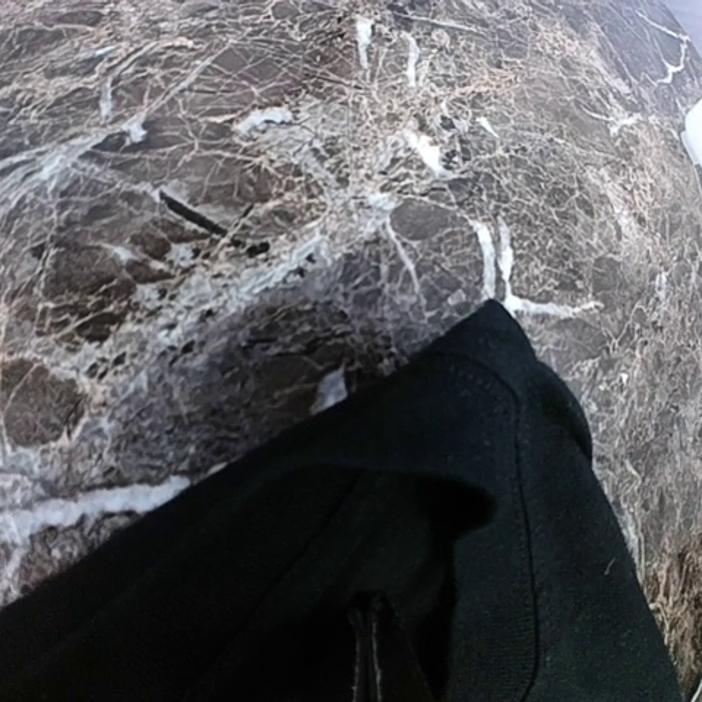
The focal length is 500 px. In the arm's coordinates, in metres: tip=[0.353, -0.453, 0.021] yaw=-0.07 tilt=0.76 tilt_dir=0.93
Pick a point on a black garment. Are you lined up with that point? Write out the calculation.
Black garment: pixel (420, 547)
Going straight down, the gripper lands at: (349, 608)
Error right in the image: about 0.017 m
Error up in the image: about 0.012 m
Image right, in the arm's axes = (cos(yaw), sin(yaw)) = (cos(-0.07), sin(-0.07)) = (0.998, -0.070)
Image up, in the arm's axes = (-sin(yaw), cos(yaw)) = (0.070, 0.998)
Move = error right * image right + error up * image up = 0.017 * (0.998, -0.070) + 0.012 * (0.070, 0.998) = (0.018, 0.011) m
Goal = tip + move = (0.353, -0.453) + (0.018, 0.011) = (0.371, -0.442) m
Distance to move = sqrt(0.018^2 + 0.011^2) = 0.021 m
Lined up (within 0.02 m)? 0.021 >= 0.02, so no
